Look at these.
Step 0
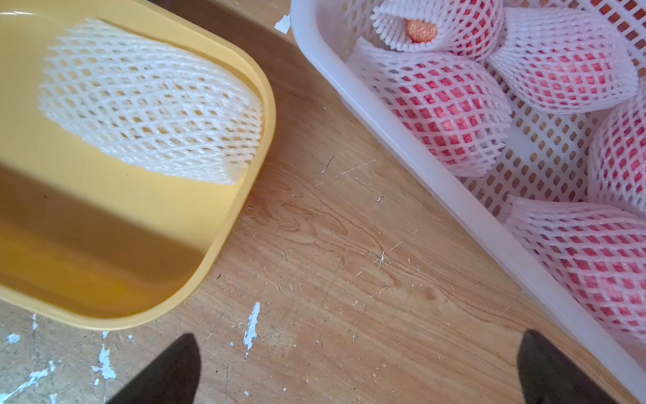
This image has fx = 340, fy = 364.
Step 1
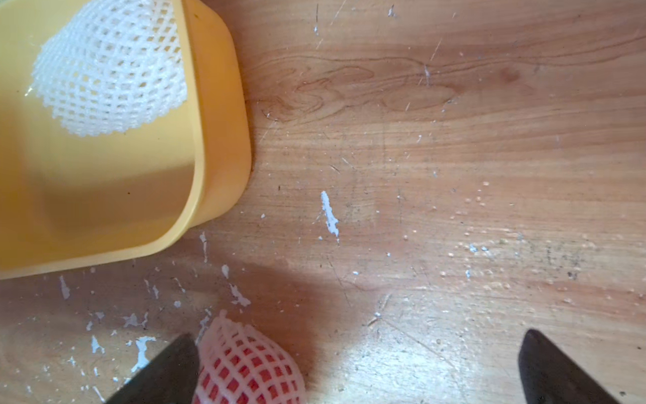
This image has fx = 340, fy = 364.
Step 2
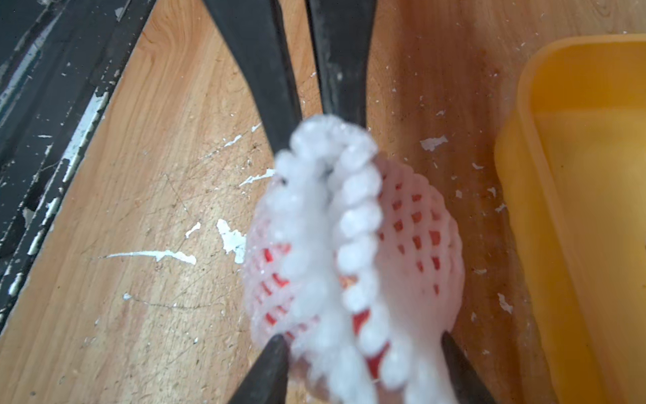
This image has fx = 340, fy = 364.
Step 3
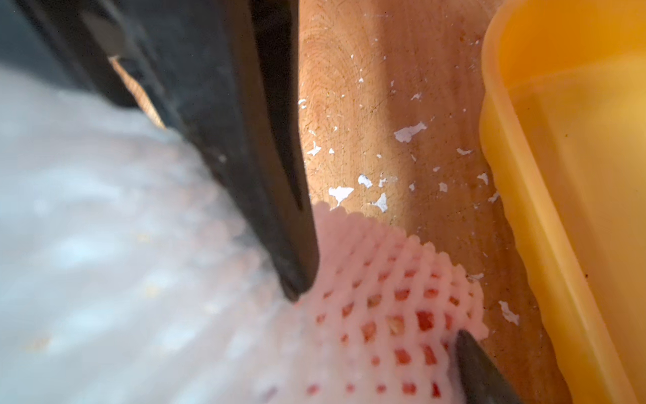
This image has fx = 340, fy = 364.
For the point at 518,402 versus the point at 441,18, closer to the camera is the point at 518,402.
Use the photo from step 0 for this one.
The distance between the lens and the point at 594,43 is 22 cm.
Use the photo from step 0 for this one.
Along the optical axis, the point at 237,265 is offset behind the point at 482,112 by 5 cm.
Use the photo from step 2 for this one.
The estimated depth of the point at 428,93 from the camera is 24 cm.
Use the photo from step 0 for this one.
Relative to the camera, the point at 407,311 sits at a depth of 27 cm.
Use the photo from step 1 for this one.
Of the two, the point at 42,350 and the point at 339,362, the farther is the point at 42,350.
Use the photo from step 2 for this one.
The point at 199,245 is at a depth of 21 cm.
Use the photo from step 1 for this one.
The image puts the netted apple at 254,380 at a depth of 21 cm.
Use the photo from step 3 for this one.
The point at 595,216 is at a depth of 16 cm.
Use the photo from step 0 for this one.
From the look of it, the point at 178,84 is 21 cm from the camera.
